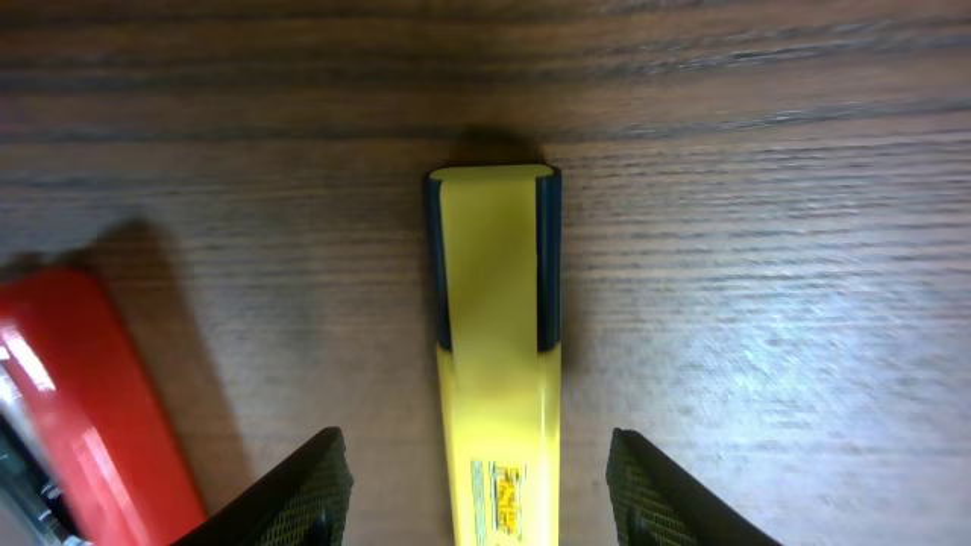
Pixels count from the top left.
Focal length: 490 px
Q: Aligning with the yellow marker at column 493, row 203. Lateral correction? Vertical correction?
1: 0.002 meters to the right, 0.047 meters up
2: 0.002 meters to the right, 0.047 meters down
A: 1
Q: the depth at the yellow marker?
1: 0.057 meters
2: 0.081 meters
3: 0.040 meters
A: 2
